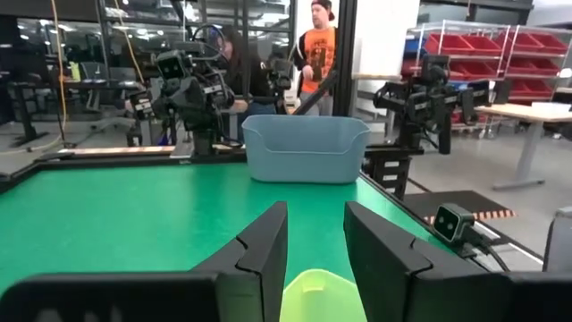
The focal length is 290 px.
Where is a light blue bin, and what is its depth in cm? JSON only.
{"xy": [324, 138], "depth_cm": 74.4}
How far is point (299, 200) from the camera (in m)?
0.55
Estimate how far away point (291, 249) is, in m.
0.40
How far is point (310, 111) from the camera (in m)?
0.85
